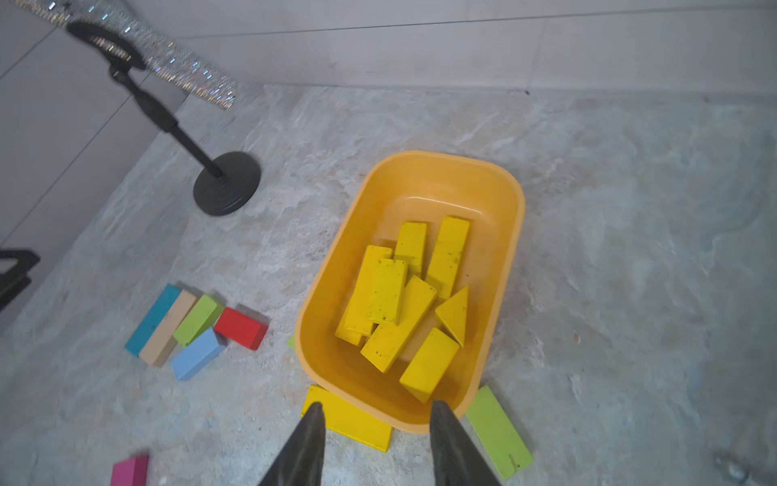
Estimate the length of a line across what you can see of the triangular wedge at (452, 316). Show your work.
Actual size ~ 2.9 cm
Endpoints: (436, 315), (466, 317)
Apparent size = sqrt((466 - 436)**2 + (317 - 315)**2) = 30 px
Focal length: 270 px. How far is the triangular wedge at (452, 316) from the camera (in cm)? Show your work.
Distance = focal length * actual size / apparent size = 270 * 2.9 / 30 = 26.1 cm
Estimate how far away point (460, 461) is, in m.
0.066
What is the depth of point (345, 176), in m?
0.410
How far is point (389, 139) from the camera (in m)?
0.418
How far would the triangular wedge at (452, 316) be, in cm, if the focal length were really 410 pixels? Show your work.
Distance = focal length * actual size / apparent size = 410 * 2.9 / 30 = 39.6 cm
